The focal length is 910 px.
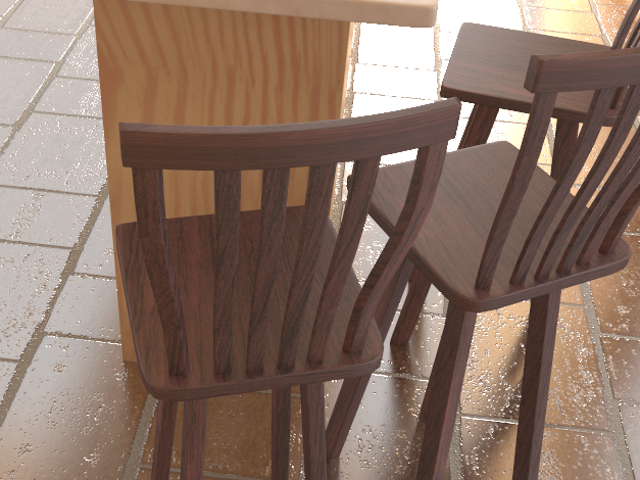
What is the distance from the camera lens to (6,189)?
3.13m

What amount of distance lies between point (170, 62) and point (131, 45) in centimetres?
9

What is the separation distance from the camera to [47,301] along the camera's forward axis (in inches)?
106

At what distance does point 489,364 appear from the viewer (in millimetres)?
2634

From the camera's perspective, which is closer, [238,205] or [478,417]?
[238,205]

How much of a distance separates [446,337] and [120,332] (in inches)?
42.0

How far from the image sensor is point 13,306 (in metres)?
2.66

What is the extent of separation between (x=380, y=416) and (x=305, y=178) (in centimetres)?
73

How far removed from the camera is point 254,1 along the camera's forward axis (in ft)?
4.90

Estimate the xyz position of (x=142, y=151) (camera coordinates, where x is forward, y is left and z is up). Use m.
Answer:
(1.01, 0.20, 0.10)

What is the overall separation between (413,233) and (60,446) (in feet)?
4.65

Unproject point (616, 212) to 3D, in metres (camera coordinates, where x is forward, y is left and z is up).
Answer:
(1.55, -0.50, 0.04)

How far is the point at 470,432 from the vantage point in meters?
2.42

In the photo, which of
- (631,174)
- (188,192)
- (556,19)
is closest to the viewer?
(631,174)

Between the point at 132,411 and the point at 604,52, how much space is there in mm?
1606

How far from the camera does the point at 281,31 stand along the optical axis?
6.21 feet

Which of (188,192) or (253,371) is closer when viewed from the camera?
(253,371)

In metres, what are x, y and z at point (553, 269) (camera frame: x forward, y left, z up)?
(1.62, -0.41, -0.05)

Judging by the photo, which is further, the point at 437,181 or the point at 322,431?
the point at 322,431

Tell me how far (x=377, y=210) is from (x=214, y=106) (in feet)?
1.68

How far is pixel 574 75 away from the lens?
1.23 m

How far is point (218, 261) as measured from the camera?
1144mm

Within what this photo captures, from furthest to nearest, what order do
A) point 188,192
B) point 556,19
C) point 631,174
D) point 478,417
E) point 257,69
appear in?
1. point 556,19
2. point 478,417
3. point 188,192
4. point 257,69
5. point 631,174
